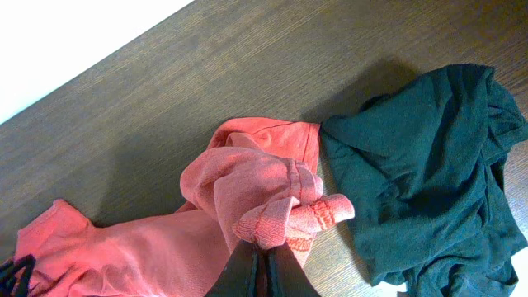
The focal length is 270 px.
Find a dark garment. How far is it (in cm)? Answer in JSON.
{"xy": [417, 152], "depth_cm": 32.6}
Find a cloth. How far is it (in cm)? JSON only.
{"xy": [158, 256], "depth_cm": 37.0}
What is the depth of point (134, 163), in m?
0.430
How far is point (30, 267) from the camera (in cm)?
39.7
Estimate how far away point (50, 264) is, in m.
0.404
